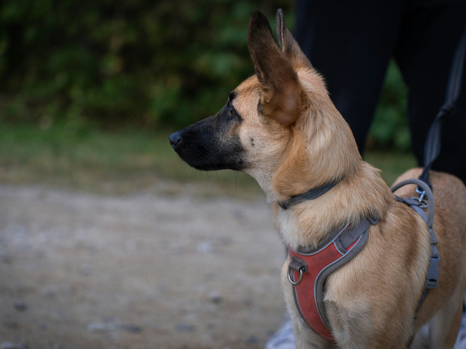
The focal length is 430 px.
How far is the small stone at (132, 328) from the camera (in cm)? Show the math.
Edges: (121, 326), (141, 330)
True size ≈ 13.0 cm
Size in pixels = √((141 - 121)² + (330 - 326)²) = 20 px
Distance = focal length × true size / size in pixels = 430 × 13.0 / 20 = 279.5 cm
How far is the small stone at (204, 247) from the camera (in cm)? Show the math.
Edges: (196, 246), (213, 246)
True size ≈ 15.6 cm
Size in pixels = 213 - 196 = 17 px
Distance = focal length × true size / size in pixels = 430 × 15.6 / 17 = 394.6 cm
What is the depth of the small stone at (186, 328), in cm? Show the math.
Edges: (176, 326), (194, 328)
True size ≈ 11.7 cm
Size in pixels = √((194 - 176)² + (328 - 326)²) = 18 px
Distance = focal length × true size / size in pixels = 430 × 11.7 / 18 = 279.5 cm
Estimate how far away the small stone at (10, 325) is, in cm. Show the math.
Edges: (2, 324), (17, 324)
True size ≈ 9.0 cm
Size in pixels = 17 - 2 = 15 px
Distance = focal length × true size / size in pixels = 430 × 9.0 / 15 = 258.0 cm
